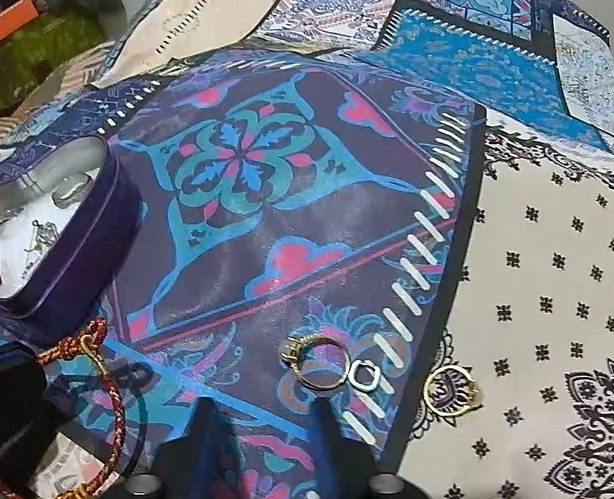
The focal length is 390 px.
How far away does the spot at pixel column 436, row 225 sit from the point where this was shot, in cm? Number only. 15
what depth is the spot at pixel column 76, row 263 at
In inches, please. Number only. 5
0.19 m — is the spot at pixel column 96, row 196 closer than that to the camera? Yes.
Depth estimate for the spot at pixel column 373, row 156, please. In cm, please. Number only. 17
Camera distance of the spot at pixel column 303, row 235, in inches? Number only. 6
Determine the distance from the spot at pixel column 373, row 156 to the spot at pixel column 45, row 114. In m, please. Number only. 0.37
